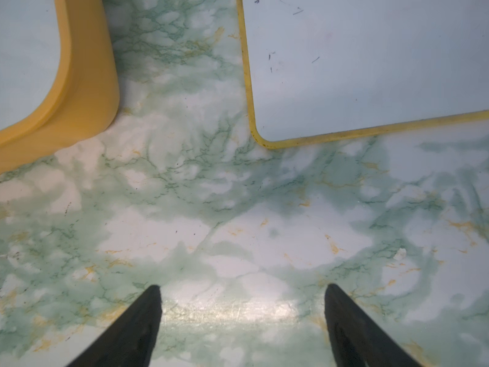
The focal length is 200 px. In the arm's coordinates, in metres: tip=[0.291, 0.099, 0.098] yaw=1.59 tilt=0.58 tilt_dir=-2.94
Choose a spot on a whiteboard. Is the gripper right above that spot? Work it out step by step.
Whiteboard: at (355, 64)
Where the gripper would land: (248, 253)
Error right in the picture ~ 0.094 m
Error up in the picture ~ 0.153 m
Picture right, in the arm's axes = (cos(yaw), sin(yaw)) = (cos(1.59), sin(1.59)) = (-0.019, 1.000)
Picture up, in the arm's axes = (-sin(yaw), cos(yaw)) = (-1.000, -0.019)
Move = error right * picture right + error up * picture up = 0.094 * (-0.019, 1.000) + 0.153 * (-1.000, -0.019) = (-0.155, 0.091) m
Goal = tip + move = (0.291, 0.099) + (-0.155, 0.091) = (0.136, 0.190) m
Length of the move = sqrt((-0.155)**2 + 0.091**2) = 0.180 m
Lined up (within 0.02 m)? 0.180 >= 0.02, so no
